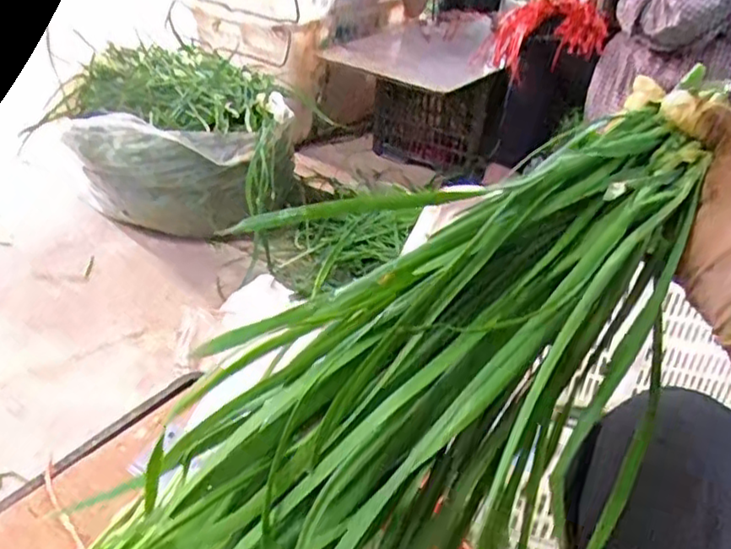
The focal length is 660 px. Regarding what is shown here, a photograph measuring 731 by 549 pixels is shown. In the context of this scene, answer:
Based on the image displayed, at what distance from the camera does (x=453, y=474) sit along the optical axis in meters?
0.34

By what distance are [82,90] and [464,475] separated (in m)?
1.49

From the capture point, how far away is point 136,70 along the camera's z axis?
155.3 centimetres

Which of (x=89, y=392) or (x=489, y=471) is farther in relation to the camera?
(x=89, y=392)

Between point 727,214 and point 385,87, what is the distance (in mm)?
1661

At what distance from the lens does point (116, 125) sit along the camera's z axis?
1.37 m

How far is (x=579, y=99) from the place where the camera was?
1840mm

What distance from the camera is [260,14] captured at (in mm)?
1913

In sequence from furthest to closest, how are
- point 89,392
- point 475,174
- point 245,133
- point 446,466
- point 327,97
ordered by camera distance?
1. point 327,97
2. point 475,174
3. point 245,133
4. point 89,392
5. point 446,466

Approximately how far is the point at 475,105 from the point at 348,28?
1.668 ft

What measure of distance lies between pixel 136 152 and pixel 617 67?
119.6 cm

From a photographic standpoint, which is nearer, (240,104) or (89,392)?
(89,392)

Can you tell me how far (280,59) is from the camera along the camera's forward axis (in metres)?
1.97

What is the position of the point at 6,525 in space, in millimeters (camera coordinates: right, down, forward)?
(-332, 232, 611)

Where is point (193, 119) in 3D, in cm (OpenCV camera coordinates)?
(-36.8, -33.2, 141.4)

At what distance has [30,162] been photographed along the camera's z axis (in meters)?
1.56

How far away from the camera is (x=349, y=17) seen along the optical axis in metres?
2.03

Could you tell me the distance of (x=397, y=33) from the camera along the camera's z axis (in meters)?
2.25

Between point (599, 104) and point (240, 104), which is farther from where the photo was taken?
point (599, 104)

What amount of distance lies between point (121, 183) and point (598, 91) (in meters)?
1.24

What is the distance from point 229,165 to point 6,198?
58.4cm

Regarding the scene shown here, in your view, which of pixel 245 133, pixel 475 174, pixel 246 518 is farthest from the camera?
pixel 475 174

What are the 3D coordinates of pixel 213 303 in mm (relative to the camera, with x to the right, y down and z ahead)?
(-324, 62, 1412)
